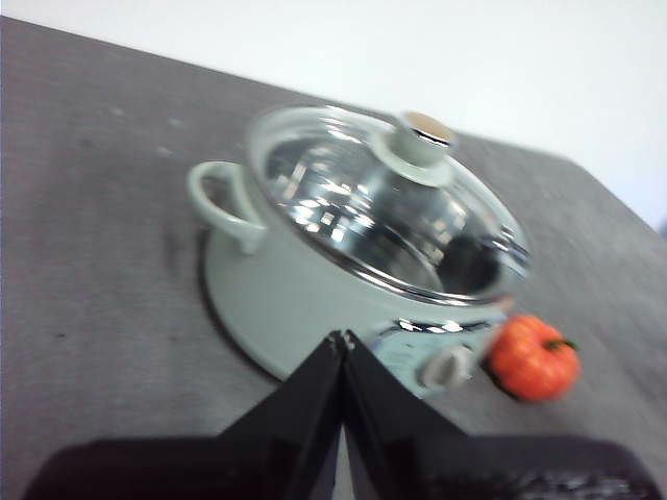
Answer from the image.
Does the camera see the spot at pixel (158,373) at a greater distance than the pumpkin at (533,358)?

nope

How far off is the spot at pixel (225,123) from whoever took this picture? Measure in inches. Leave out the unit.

25.3

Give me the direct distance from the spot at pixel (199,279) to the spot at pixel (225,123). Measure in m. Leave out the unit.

0.304

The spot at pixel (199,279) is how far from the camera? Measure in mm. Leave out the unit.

413

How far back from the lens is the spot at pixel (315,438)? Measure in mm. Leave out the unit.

87

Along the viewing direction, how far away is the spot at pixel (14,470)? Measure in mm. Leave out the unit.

257

